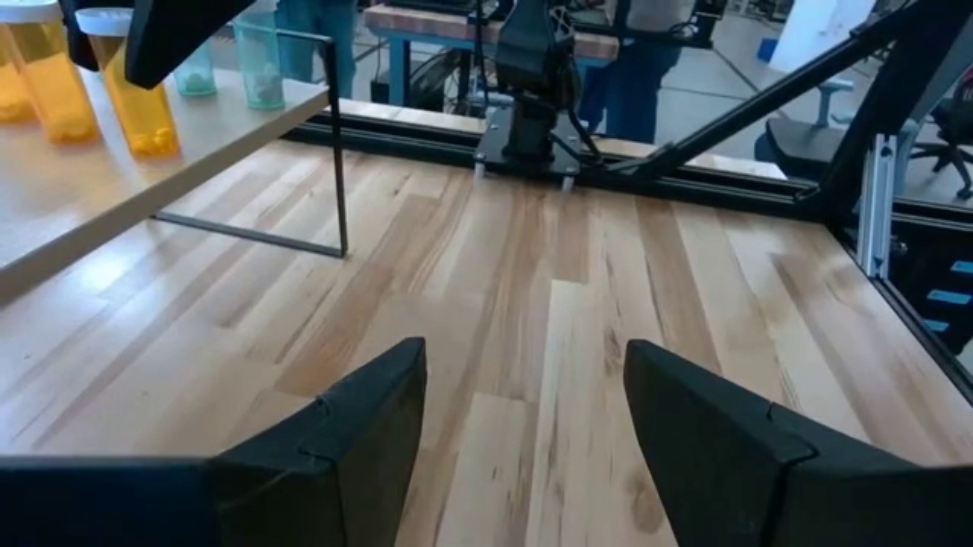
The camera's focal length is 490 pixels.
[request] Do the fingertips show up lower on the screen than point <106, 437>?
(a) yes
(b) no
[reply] b
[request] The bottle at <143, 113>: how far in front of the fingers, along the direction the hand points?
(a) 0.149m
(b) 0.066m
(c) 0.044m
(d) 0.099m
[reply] a
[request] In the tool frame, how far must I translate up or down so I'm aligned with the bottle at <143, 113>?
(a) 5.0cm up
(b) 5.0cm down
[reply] a
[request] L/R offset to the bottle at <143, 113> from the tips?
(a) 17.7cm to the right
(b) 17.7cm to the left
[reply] b
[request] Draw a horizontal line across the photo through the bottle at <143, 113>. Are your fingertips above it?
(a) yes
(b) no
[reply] b
